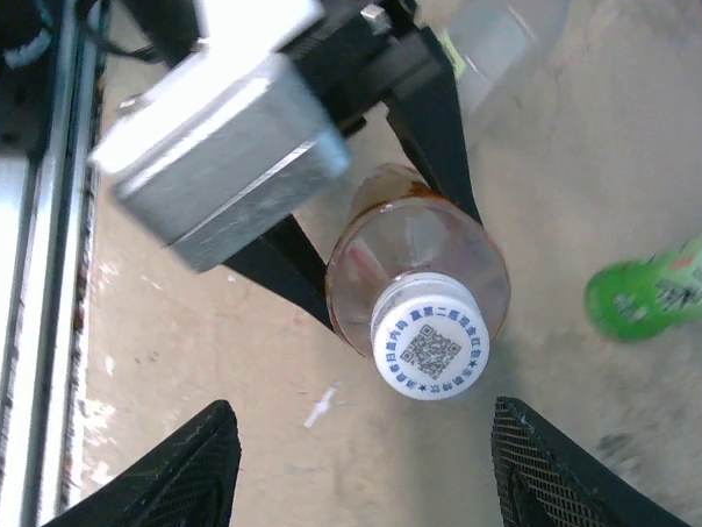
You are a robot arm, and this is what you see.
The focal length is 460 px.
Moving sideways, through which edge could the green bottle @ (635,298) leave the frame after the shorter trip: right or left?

Right.

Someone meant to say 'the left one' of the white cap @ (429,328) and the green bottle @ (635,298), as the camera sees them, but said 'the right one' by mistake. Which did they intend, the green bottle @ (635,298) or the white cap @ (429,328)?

The white cap.

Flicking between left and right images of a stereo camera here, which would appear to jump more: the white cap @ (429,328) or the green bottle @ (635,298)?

The white cap.

